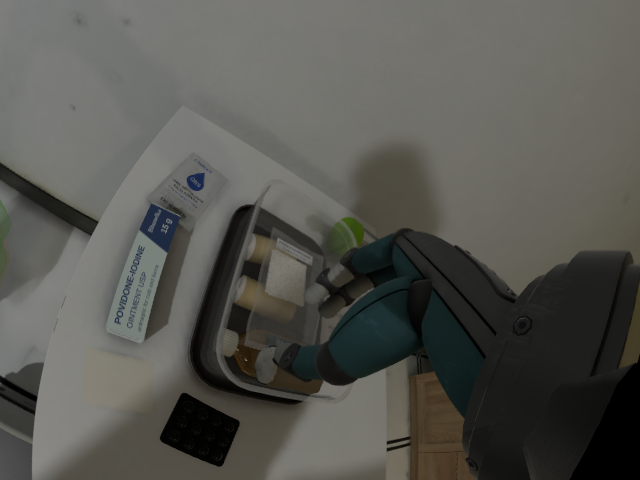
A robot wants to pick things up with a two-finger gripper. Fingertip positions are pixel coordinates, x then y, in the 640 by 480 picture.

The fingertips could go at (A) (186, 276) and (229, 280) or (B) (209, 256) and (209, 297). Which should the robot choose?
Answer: A

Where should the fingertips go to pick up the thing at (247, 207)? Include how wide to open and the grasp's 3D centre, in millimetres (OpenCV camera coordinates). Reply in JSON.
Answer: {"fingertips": [[192, 281], [220, 287]], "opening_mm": 30, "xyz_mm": [-110, 43, 241]}

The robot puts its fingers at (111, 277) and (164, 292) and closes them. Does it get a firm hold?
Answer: Yes

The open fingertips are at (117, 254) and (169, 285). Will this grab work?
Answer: Yes

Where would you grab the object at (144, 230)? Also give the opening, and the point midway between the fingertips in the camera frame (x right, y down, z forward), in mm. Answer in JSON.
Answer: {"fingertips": [[115, 260], [168, 282]], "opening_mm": 53, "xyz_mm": [-154, 28, 197]}

